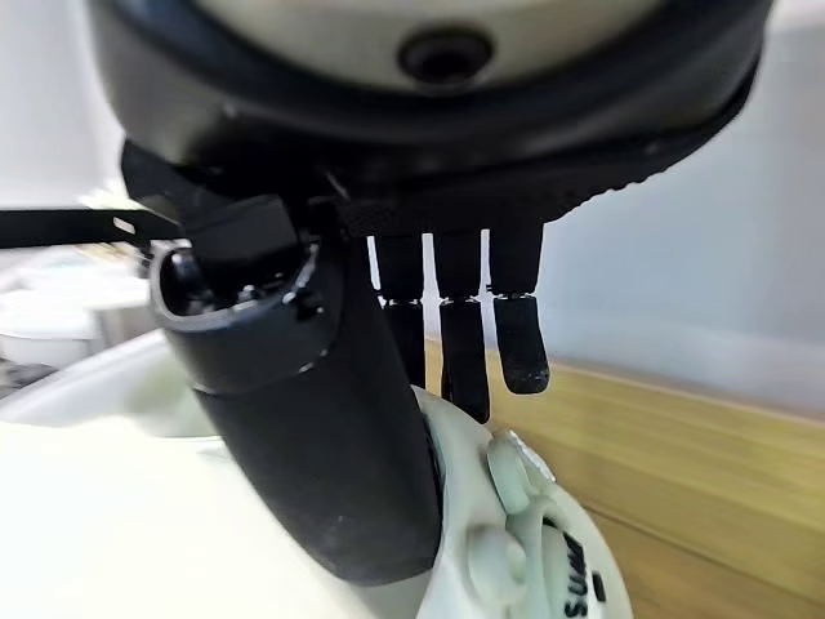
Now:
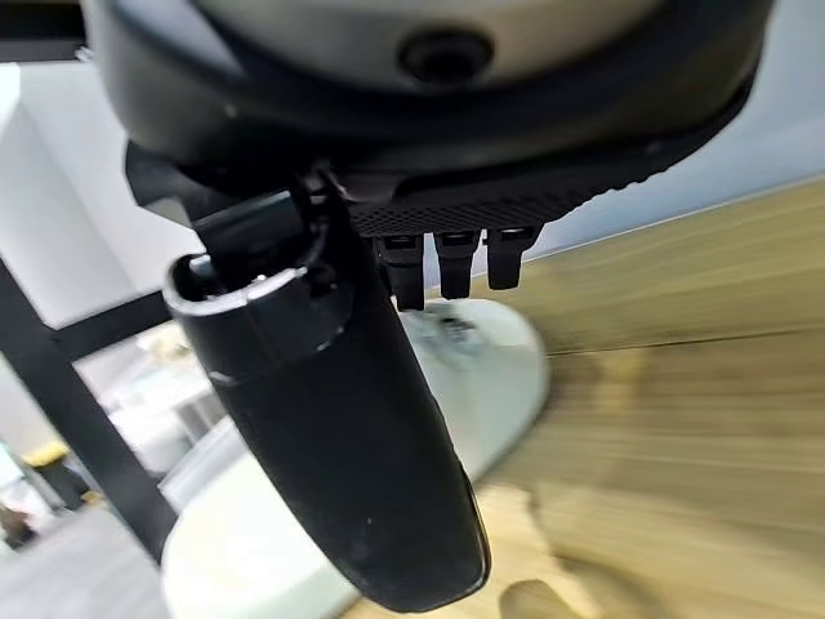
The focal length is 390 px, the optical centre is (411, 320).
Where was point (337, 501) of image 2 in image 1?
on the gripper
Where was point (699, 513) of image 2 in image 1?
out of view
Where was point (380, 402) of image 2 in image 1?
on the gripper
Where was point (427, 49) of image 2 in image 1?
on the gripper
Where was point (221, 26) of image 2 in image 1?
on the gripper
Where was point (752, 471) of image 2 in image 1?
out of view
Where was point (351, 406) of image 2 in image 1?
on the gripper
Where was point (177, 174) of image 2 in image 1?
on the gripper
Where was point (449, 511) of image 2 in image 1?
on the gripper
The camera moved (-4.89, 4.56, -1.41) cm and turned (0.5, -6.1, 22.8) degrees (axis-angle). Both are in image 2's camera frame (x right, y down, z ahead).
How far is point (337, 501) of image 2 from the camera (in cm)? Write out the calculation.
Same point in image 1: it moves with the camera, so can't triangulate
Depth by eye ≈ 6.8 cm
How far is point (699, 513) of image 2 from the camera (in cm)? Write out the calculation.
Same point in image 1: out of view, so can't triangulate
Depth by eye ≈ 14.9 cm
